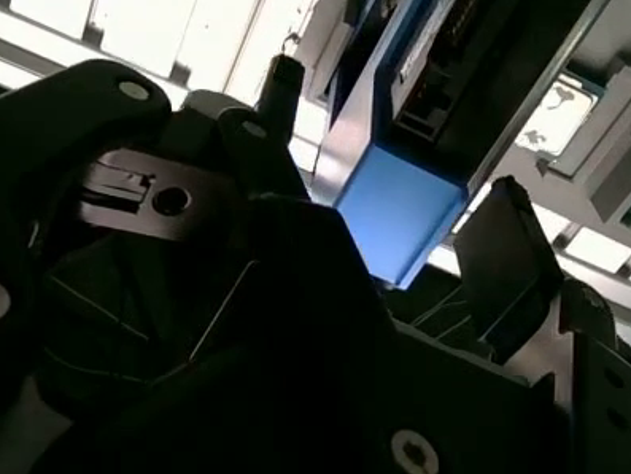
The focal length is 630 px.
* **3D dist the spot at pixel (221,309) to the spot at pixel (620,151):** 9 inches
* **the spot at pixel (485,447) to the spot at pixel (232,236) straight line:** 2 inches
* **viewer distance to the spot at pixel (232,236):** 4 inches
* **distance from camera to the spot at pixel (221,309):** 4 inches
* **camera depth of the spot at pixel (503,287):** 5 inches
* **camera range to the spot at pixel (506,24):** 4 inches
